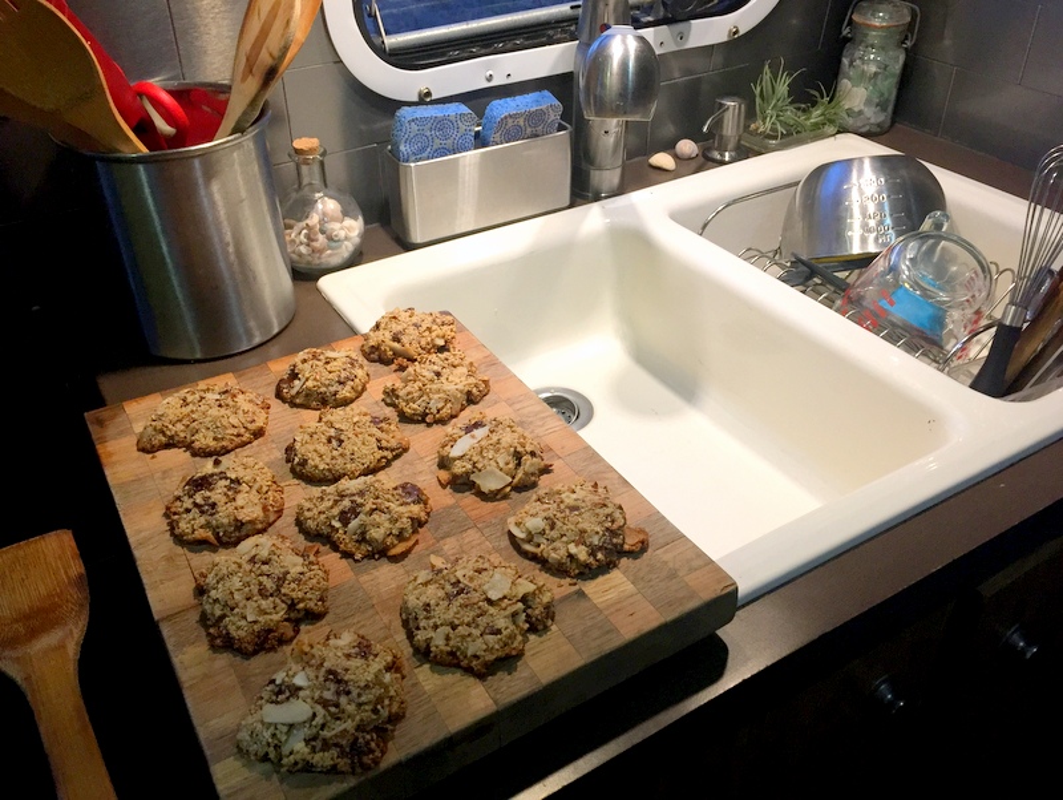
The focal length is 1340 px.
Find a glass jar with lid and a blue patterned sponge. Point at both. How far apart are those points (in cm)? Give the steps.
Glass jar with lid: at (319, 215), depth: about 121.4 cm
Blue patterned sponge: at (432, 132), depth: about 122.3 cm
Difference in the image plane: about 12.8 cm
Depth difference = 122.3 - 121.4 = 0.9 cm
Straight-line distance = sqrt(difference in the image plane^2 + depth difference^2) = sqrt(12.8^2 + 0.9^2) = 12.8 cm
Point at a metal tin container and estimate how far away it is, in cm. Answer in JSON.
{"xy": [202, 243], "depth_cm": 105.9}
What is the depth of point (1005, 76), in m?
1.440
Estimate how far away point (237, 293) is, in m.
1.100
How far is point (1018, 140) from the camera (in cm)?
144.7
